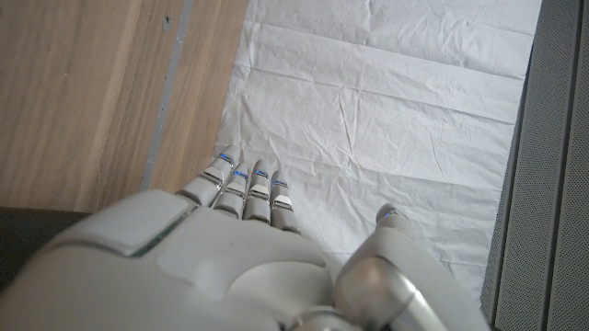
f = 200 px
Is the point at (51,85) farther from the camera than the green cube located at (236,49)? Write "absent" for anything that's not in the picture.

absent

Locate a white cloth backdrop with one point. Write "absent" for anything that's not in the picture.

(386,119)

